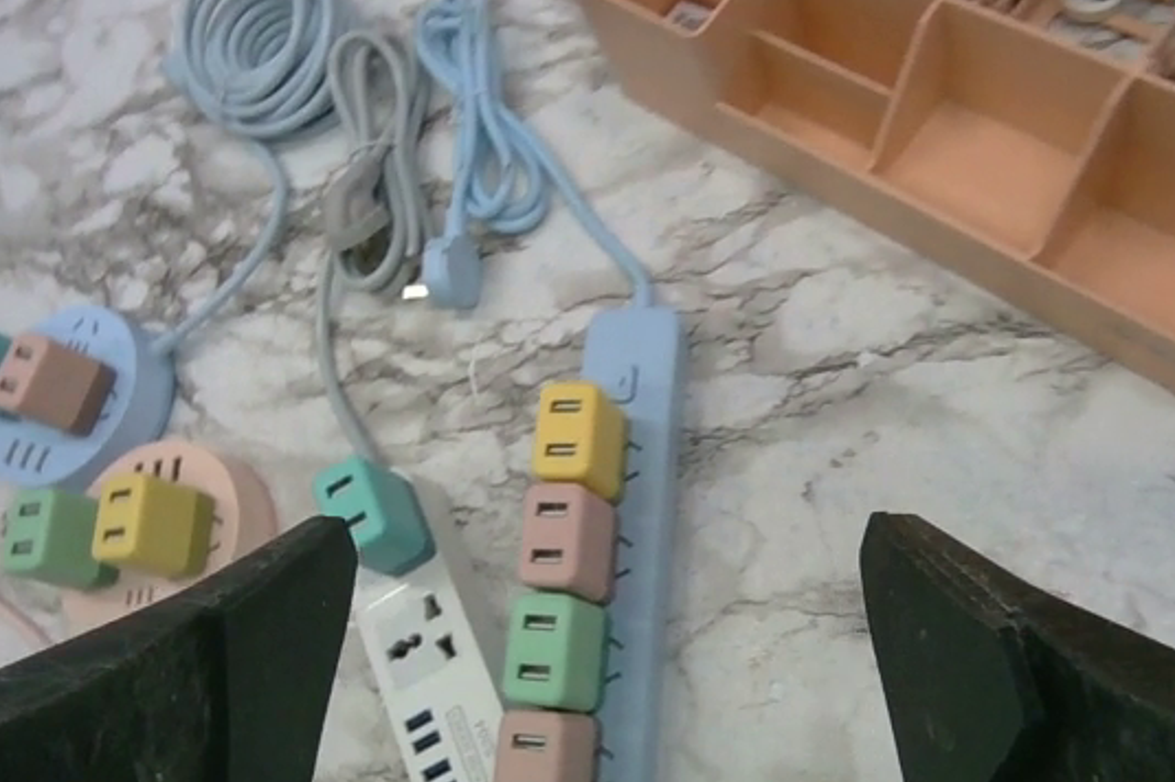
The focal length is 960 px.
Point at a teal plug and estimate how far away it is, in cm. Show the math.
Location: (363, 493)
Endpoints: (336, 463), (419, 563)
Span in pixels = √((419 - 336)² + (563 - 463)²) = 130 px
Physical span ≈ 5.5 cm
Depth = focal length · physical span / span in pixels = 960 · 5.5 / 130 = 40.6 cm
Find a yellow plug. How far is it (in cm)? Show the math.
Location: (585, 422)
Endpoints: (575, 481), (589, 383)
Span in pixels = √((589 - 575)² + (481 - 383)²) = 99 px
Physical span ≈ 3.9 cm
Depth = focal length · physical span / span in pixels = 960 · 3.9 / 99 = 37.8 cm
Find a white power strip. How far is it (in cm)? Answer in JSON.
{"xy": [422, 618], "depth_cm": 41.1}
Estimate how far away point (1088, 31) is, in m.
0.442
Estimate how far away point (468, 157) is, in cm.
49.5
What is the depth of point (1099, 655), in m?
0.089
